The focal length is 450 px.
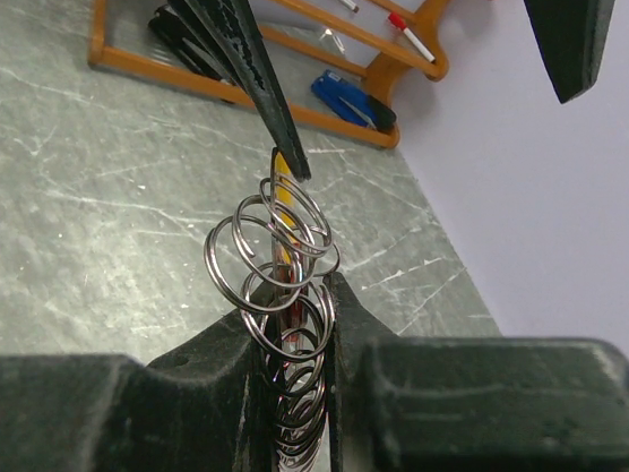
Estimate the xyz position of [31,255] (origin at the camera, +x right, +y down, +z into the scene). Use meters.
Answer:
(-0.253, 0.017, 0.401)

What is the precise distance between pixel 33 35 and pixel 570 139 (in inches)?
27.86

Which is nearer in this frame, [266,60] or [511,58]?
[266,60]

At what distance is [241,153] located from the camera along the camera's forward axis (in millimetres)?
600

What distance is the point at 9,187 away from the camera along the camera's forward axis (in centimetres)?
41.7

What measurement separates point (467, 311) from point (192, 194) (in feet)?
1.534

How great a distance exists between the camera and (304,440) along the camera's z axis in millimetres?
121

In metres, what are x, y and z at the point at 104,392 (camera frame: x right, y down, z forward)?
(-0.015, 0.011, 0.033)

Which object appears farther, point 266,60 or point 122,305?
point 122,305

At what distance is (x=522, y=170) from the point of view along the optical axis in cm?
68.6

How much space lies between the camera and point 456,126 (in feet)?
2.476

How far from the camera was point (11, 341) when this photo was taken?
0.364 m

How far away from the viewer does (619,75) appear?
22.37 inches

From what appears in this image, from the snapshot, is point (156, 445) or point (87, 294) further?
point (87, 294)

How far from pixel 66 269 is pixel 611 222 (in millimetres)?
673

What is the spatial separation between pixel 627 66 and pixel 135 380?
0.713 meters

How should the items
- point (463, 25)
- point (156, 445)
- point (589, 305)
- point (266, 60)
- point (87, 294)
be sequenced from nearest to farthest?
point (156, 445) → point (266, 60) → point (87, 294) → point (589, 305) → point (463, 25)

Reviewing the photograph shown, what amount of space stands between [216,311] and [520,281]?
50.2 centimetres

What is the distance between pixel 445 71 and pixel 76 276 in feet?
1.965

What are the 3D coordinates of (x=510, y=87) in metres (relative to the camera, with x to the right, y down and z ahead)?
(0.306, -0.231, 0.676)

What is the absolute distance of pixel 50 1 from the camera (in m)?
0.542

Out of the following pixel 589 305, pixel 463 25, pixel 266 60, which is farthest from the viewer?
pixel 463 25

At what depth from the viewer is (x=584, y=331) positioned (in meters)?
0.657
